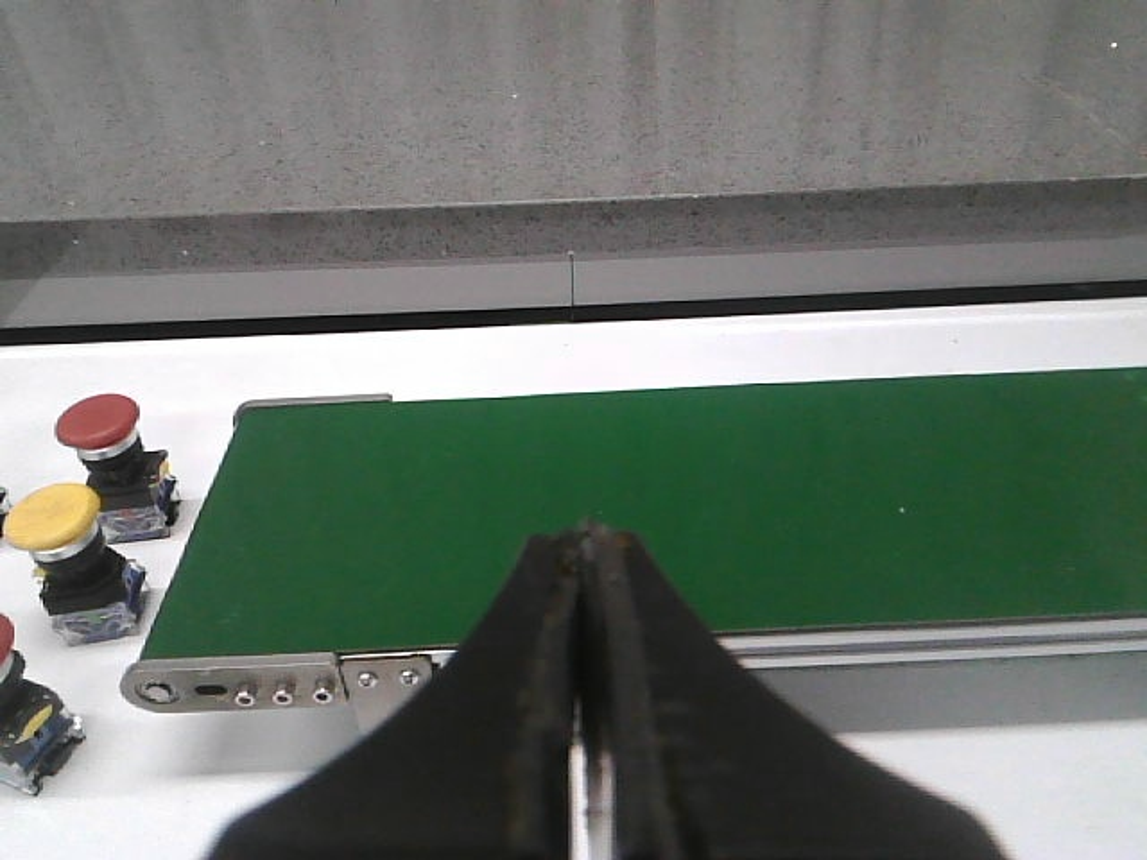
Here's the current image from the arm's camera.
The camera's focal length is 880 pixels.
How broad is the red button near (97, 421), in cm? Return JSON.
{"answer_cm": 4}
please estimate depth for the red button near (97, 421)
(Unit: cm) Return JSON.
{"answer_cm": 43}
